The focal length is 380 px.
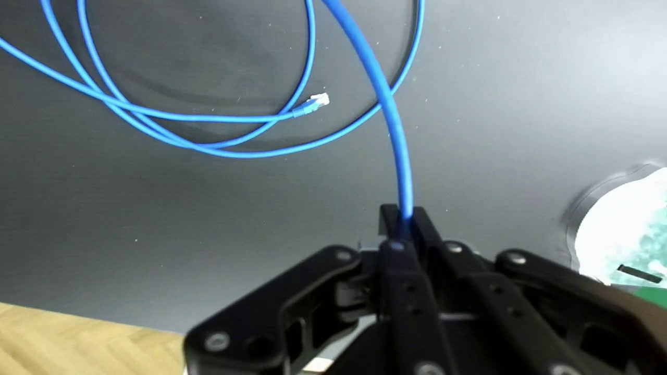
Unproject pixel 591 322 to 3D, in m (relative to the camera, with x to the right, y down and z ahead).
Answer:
(0.067, 0.035, 0.101)

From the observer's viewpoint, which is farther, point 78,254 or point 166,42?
point 78,254

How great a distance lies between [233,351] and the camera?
82 millimetres

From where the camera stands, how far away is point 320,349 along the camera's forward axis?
115 mm

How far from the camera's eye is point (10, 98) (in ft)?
1.21

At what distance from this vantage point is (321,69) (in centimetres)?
40.6

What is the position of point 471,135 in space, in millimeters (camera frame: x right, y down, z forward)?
(166, -66, 468)

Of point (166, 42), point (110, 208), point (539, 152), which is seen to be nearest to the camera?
point (166, 42)

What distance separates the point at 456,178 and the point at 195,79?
32.9 centimetres

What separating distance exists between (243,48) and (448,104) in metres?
0.24

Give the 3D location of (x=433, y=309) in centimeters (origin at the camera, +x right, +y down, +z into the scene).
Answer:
(2.3, 2.8, 9.0)

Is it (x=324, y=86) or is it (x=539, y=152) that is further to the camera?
(x=539, y=152)

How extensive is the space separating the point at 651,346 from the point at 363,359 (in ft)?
0.22

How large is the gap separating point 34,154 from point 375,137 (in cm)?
36.2

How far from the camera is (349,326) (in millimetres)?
124

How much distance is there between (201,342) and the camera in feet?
0.27

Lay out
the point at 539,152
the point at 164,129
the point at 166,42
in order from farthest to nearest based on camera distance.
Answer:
1. the point at 539,152
2. the point at 164,129
3. the point at 166,42

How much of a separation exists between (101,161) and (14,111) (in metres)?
0.09

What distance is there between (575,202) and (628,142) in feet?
0.33

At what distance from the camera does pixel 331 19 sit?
1.266 feet

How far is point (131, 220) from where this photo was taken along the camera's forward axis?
1.448 feet

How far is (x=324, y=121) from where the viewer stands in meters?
0.43

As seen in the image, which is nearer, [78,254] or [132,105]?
[132,105]
